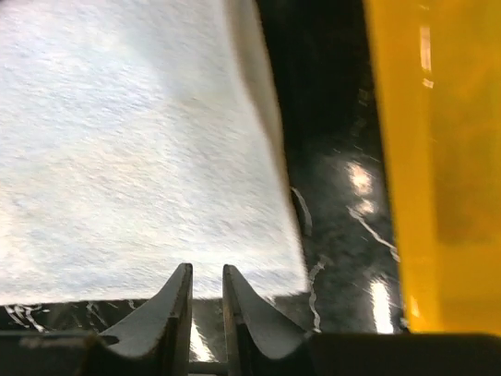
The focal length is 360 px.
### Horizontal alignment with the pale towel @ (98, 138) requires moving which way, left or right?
left

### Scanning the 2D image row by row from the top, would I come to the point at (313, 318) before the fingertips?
no

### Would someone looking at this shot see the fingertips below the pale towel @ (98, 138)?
yes

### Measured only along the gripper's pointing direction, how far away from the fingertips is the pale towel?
8.1 cm

